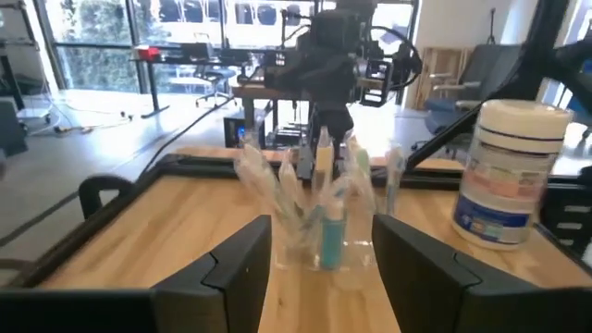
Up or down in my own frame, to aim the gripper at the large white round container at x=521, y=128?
down
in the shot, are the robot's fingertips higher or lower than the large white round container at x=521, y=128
lower
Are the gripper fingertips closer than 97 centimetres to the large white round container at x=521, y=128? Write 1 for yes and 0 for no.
1
